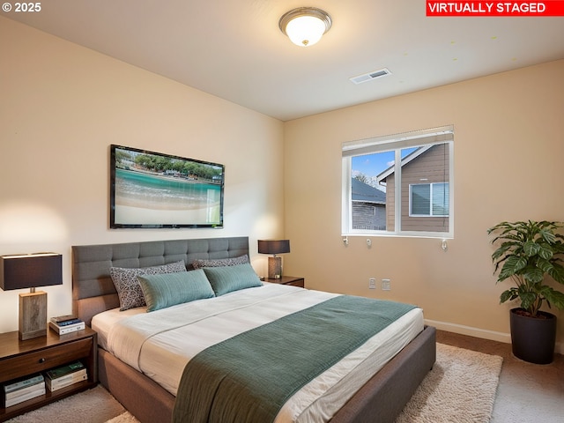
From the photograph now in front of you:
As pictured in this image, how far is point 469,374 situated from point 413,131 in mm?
2684

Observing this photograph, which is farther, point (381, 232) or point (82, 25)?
point (381, 232)

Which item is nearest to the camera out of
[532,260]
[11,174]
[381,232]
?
[11,174]

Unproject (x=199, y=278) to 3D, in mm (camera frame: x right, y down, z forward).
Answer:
(-806, 651, 3045)

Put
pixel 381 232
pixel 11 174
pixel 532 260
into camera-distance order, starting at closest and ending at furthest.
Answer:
pixel 11 174 → pixel 532 260 → pixel 381 232

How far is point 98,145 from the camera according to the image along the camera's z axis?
2922mm

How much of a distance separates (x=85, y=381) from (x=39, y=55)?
2.65m

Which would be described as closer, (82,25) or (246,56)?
(82,25)

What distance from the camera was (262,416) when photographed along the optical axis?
1.35m

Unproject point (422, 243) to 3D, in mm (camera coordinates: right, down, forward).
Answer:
(1718, 393, 3803)

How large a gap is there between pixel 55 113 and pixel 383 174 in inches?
148

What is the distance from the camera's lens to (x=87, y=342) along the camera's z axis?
2393 mm

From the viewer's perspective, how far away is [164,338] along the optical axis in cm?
203

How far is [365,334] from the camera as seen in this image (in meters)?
2.10

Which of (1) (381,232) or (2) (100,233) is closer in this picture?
(2) (100,233)

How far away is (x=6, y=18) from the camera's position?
2.41m

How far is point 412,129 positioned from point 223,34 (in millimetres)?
2505

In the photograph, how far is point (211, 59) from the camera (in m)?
3.07

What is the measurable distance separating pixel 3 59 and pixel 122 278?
1957 mm

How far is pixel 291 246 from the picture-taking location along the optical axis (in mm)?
4984

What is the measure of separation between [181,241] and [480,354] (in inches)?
128

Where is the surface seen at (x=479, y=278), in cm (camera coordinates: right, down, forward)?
(218, 73, 343)

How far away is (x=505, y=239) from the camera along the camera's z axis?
3.33 metres
